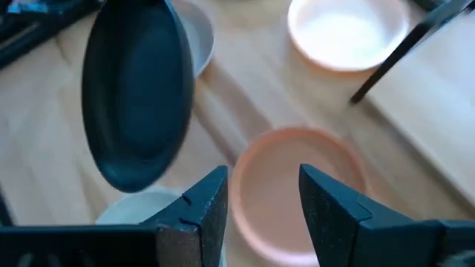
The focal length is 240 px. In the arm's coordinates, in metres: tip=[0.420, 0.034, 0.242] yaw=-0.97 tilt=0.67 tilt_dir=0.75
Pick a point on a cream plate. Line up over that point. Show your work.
Cream plate: at (347, 31)
Where the gripper would land: (269, 197)
Error right in the picture ≈ 0.140 m
Error up in the picture ≈ 0.273 m
Picture right, in the arm's axes = (cos(yaw), sin(yaw)) = (cos(-0.97), sin(-0.97)) = (0.565, -0.825)
Picture up, in the arm's axes = (-sin(yaw), cos(yaw)) = (0.825, 0.565)
Move = error right · picture right + error up · picture up = 0.140 · (0.565, -0.825) + 0.273 · (0.825, 0.565) = (0.304, 0.039) m
Target = tip + move = (0.420, 0.034) + (0.304, 0.039) = (0.724, 0.073) m
Distance to move = √(0.304² + 0.039²) = 0.306 m
Lined up already (within 0.02 m)? 0.306 ≥ 0.02, so no
